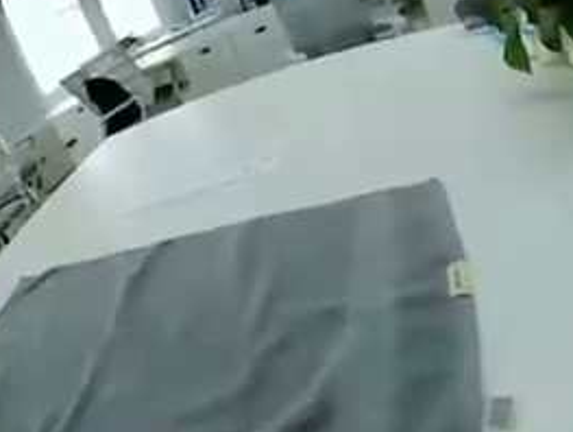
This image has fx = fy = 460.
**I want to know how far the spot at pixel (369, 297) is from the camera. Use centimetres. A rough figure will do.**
37 centimetres

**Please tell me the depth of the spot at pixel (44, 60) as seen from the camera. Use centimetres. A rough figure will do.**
504 centimetres

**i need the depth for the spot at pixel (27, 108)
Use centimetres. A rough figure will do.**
437 centimetres

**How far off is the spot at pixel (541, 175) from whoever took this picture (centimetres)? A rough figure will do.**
42 centimetres

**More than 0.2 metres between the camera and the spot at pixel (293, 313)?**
Yep

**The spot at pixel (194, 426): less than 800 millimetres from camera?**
Yep

